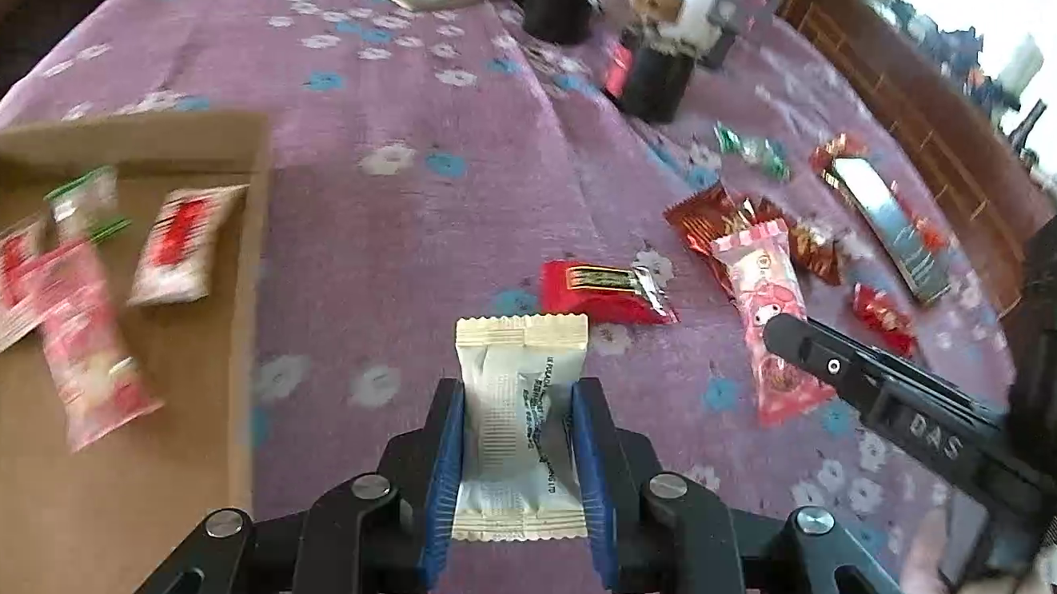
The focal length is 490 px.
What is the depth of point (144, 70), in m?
0.246
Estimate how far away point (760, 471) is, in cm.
19.6
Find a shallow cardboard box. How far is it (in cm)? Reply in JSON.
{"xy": [253, 220], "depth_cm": 17.0}
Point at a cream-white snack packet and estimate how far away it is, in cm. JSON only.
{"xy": [519, 421], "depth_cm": 11.4}
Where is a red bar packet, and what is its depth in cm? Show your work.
Position in the image: (606, 292)
Opposite edges: (538, 285), (665, 302)
Size in pixels = sqrt((665 - 538)**2 + (302 - 285)**2) = 128 px
True size ~ 6.3 cm
Distance from the camera = focal length * true size / size in pixels = 490 * 6.3 / 128 = 24.1 cm
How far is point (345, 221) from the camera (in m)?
0.222
